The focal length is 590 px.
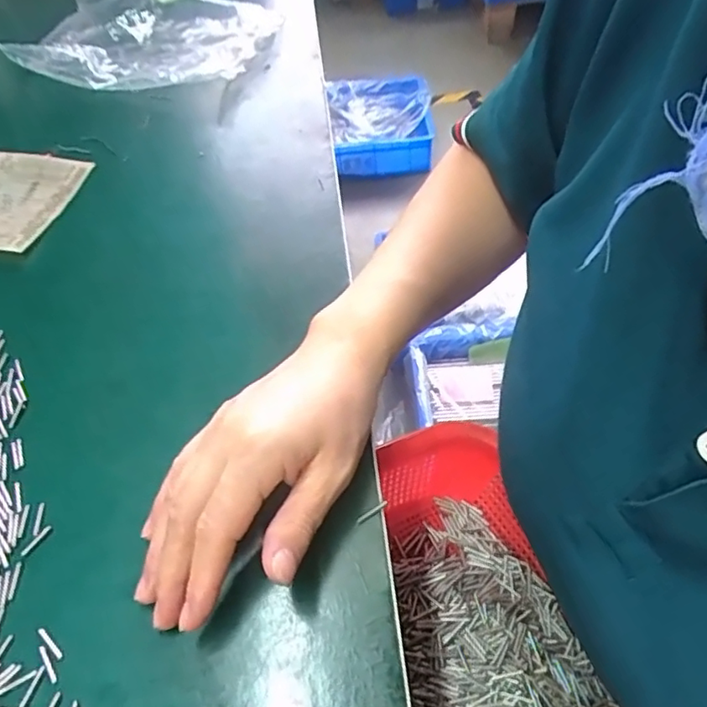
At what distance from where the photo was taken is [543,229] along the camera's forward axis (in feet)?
0.824

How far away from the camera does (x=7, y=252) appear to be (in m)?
0.423

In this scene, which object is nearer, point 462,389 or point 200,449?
point 200,449

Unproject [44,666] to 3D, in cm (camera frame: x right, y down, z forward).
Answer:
(-13.6, 13.8, 25.9)

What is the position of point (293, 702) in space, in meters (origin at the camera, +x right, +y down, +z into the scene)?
(-0.025, 0.145, 0.243)

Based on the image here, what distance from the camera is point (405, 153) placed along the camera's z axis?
1.575 meters

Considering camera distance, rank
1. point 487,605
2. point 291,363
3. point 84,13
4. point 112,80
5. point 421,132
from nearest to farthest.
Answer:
point 291,363 < point 487,605 < point 112,80 < point 84,13 < point 421,132

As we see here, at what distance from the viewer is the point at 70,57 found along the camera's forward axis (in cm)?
57.9

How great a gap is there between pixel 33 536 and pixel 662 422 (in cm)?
29.1

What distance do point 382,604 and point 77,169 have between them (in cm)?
41.3

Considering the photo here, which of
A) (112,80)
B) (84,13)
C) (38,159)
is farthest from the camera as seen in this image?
(84,13)

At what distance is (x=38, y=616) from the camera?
10.70 inches

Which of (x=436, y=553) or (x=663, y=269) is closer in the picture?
(x=663, y=269)

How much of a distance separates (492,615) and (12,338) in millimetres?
344

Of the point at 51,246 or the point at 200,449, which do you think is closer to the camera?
the point at 200,449

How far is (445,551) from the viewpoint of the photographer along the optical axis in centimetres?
38.5

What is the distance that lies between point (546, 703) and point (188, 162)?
1.470 ft

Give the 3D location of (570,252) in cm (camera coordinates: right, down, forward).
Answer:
(8.5, -3.9, 23.1)

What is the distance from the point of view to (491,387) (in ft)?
3.518

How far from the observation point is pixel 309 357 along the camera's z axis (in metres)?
0.304

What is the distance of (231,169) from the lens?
1.560 feet

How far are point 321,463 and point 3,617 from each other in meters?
0.166

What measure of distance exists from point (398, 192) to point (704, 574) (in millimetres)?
1486
